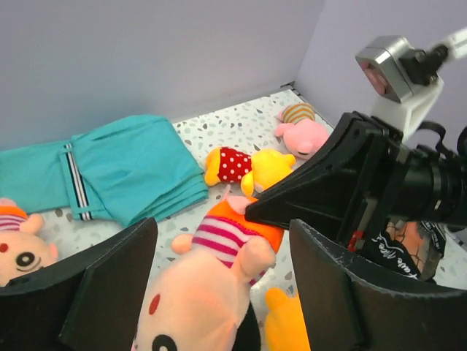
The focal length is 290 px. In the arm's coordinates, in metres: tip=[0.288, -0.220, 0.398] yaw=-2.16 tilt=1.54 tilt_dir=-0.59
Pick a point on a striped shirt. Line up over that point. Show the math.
Striped shirt: at (220, 234)
Where the gripper would land: (210, 282)
Offset right in the image: about 0.006 m
Offset up in the image: about 0.040 m
Image right, in the arm's axes = (cos(yaw), sin(yaw)) = (cos(-2.16), sin(-2.16)) = (-0.556, -0.831)
Image up, in the arm's axes = (-sin(yaw), cos(yaw)) = (0.831, -0.556)
Move = offset right * image right + offset up * image up = 0.006 * (-0.556, -0.831) + 0.040 * (0.831, -0.556) = (0.030, -0.027) m
Target = tip + move = (0.288, -0.220) + (0.030, -0.027) = (0.318, -0.247) m
Length of the move = sqrt(0.030^2 + (-0.027)^2) = 0.040 m
Already lined up (within 0.02 m)? 0.040 >= 0.02, so no
